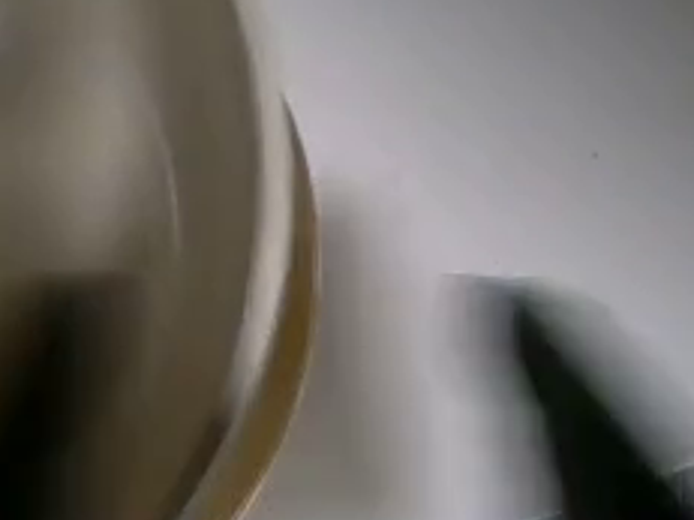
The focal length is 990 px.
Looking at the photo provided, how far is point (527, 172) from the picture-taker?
7.51 inches

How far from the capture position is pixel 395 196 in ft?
0.630

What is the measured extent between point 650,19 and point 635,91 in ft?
0.046

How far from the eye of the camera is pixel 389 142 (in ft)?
0.637

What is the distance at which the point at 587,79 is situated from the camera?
193 millimetres

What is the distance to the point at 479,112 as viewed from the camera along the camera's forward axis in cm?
19.4

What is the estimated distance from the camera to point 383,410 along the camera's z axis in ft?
0.609

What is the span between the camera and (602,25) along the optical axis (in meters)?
0.194

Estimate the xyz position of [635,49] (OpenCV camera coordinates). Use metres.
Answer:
(0.053, -0.039, 0.193)

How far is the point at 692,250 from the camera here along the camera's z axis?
0.611 ft

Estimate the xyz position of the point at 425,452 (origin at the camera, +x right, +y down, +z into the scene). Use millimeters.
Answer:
(14, 36, 184)

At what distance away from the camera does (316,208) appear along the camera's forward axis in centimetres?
19.3

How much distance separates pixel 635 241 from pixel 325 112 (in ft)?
0.206

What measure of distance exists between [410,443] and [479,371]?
0.019 m

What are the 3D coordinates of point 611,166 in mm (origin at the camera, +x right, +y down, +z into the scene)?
(48, -17, 190)

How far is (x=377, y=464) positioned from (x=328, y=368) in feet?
0.066
